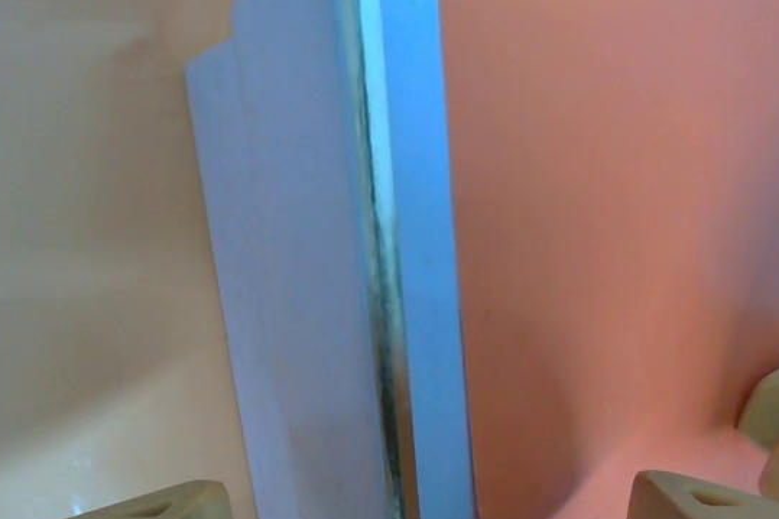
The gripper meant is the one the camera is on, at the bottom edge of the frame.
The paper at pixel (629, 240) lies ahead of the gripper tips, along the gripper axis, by 2 cm.
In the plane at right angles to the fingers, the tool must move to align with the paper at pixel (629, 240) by 4 cm right and 4 cm up.
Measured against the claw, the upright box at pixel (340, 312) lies left.
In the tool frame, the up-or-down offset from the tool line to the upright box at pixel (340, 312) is 4 cm up.
